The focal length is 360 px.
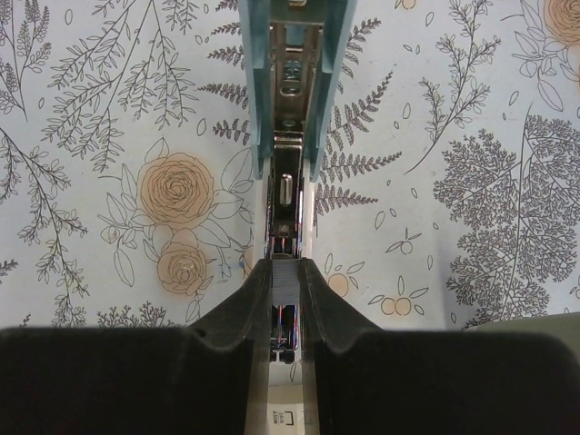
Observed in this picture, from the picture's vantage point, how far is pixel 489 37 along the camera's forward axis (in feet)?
0.63

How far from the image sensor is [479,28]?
0.627ft

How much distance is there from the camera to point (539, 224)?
192mm

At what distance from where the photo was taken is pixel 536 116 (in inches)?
7.55

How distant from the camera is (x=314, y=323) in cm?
8.1

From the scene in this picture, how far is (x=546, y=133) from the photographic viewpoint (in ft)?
0.63

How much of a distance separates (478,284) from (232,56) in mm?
179

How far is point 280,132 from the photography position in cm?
14.5

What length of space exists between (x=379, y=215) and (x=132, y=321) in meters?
0.14

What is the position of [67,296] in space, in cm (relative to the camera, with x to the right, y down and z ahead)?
(-11.6, 4.1, 18.5)

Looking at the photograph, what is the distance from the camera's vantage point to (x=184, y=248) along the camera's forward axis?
0.19m

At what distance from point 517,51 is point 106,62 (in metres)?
0.22

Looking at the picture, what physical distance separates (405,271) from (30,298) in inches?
7.79

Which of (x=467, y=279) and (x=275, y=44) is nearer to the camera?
(x=275, y=44)

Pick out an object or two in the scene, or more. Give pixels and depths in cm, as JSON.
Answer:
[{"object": "stapler", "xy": [290, 81], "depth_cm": 12.1}, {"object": "staples", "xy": [285, 283], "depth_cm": 15.5}]

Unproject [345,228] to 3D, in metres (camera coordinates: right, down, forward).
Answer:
(0.029, 0.006, 0.189)

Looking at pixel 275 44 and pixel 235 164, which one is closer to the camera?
pixel 275 44
